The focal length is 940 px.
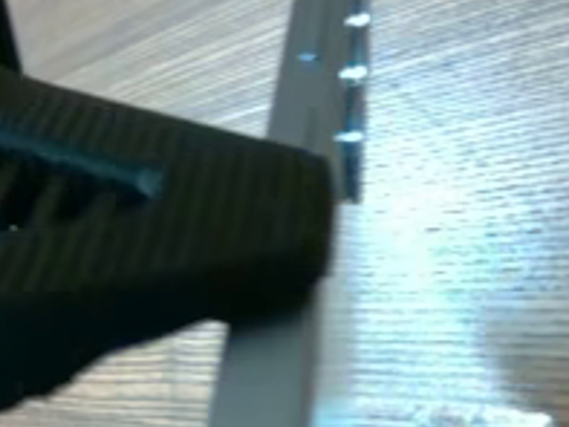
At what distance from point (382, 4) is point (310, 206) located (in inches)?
8.29

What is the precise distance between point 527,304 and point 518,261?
11 mm

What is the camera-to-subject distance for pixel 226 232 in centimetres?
7.5

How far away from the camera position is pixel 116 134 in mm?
83

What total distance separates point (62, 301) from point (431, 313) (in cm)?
18.0

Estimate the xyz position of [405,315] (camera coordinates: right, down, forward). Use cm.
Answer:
(3.2, 2.7, 24.4)

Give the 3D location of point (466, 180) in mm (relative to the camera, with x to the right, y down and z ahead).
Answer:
(47, -8, 241)

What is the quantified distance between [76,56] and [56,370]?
1.146ft

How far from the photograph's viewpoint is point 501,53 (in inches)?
9.60

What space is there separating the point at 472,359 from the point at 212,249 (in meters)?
0.17

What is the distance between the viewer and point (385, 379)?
0.24 m

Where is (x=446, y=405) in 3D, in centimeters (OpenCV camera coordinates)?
(4.0, 4.7, 22.8)

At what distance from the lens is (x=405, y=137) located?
0.26 meters

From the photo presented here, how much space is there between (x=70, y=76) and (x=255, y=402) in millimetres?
350

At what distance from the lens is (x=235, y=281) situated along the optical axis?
0.07 m

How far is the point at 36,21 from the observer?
437 millimetres

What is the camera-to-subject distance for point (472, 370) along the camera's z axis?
22.6 cm

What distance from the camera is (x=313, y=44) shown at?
0.372ft
